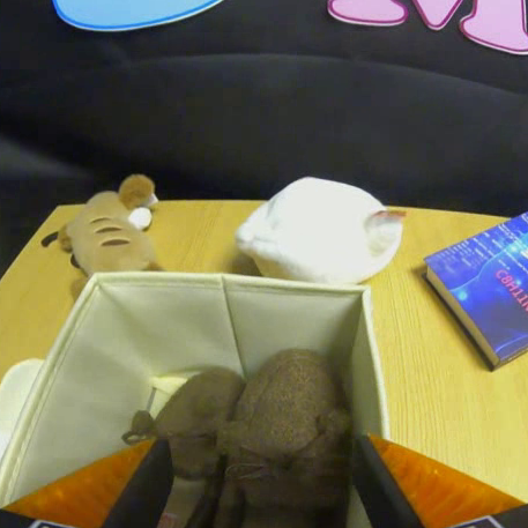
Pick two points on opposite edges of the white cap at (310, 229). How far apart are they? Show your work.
Real span ≈ 16.9 cm
Opposite edges: (245, 220), (400, 243)
Span in the image = sqrt((400 - 245)^2 + (243 - 220)^2) = 157 px
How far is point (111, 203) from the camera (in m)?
0.494
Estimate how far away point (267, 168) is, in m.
0.589
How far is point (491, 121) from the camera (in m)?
0.498
